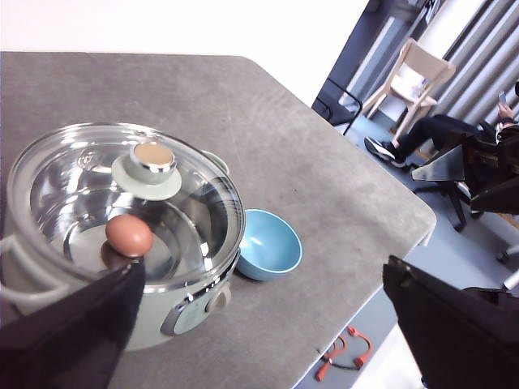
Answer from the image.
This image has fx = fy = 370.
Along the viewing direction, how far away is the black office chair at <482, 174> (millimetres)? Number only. 386
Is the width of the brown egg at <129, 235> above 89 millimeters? no
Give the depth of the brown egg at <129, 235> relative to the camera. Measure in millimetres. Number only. 416
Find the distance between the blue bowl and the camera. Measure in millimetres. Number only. 587
